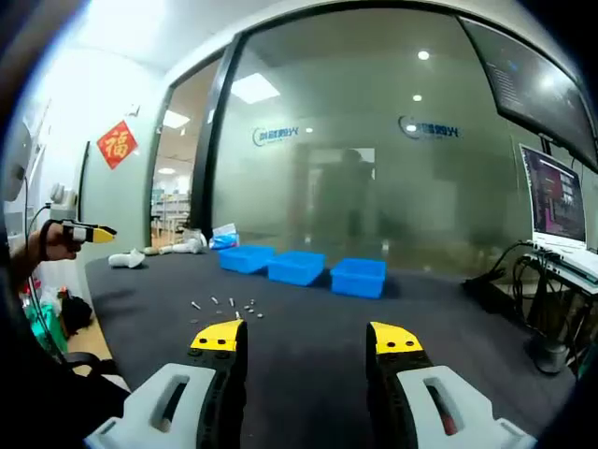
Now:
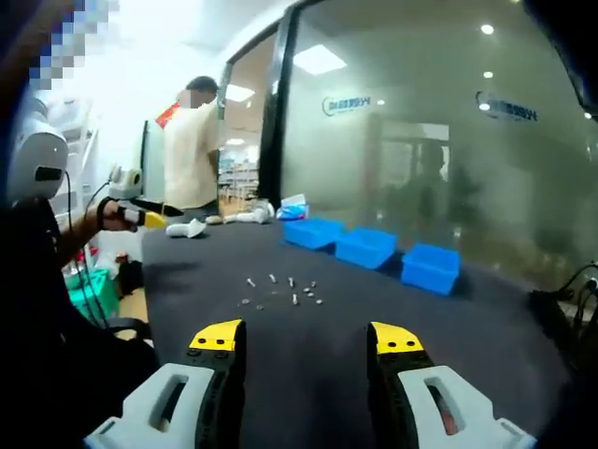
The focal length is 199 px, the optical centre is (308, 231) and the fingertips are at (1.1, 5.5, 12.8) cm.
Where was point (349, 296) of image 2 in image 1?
[287, 308]
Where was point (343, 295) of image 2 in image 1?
[282, 308]
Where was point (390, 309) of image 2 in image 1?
[327, 315]
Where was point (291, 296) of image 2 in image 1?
[234, 313]
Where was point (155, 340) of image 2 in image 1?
[118, 365]
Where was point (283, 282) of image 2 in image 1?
[225, 302]
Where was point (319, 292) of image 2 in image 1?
[258, 308]
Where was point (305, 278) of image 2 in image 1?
[243, 297]
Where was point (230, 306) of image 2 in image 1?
[180, 326]
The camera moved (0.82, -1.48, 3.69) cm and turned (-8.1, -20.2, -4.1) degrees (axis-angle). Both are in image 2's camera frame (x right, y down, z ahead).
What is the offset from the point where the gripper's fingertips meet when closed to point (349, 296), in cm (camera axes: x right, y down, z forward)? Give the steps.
In image 1: (287, 308)
Lens distortion: too large to triangulate
Estimated depth ≈ 31.4 cm
Right of the camera ≈ 7.0 cm
Down from the camera ≈ 10.8 cm
From the fingertips = (right, down, depth) − fingertips = (7.0, 10.8, 31.4) − (1.1, 5.5, 12.8) = (5.9, 5.3, 18.6) cm
Would closing now pinch that exact spot? no
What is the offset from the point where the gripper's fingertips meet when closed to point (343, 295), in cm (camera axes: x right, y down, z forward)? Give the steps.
In image 1: (282, 308)
Lens distortion: too large to triangulate
Estimated depth ≈ 31.7 cm
Right of the camera ≈ 5.9 cm
Down from the camera ≈ 10.7 cm
From the fingertips = (right, down, depth) − fingertips = (5.9, 10.7, 31.7) − (1.1, 5.5, 12.8) = (4.8, 5.2, 18.9) cm
Would closing now pinch that exact spot? no
